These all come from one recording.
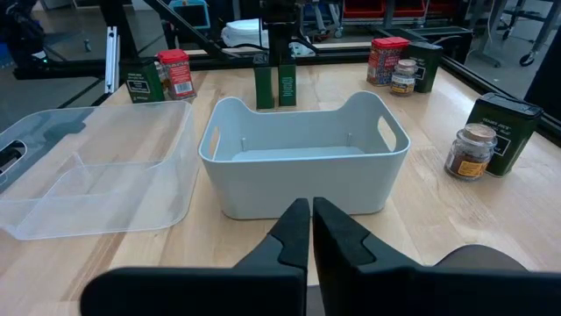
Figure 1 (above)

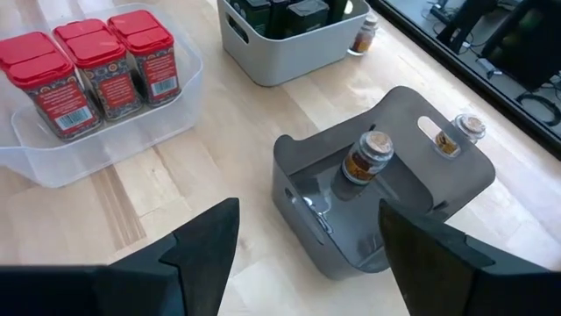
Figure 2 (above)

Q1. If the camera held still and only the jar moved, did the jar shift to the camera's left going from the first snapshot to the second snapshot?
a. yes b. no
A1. a.

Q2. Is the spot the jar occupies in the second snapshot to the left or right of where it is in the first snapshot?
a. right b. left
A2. b.

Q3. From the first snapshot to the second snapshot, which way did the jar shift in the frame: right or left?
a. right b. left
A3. b.

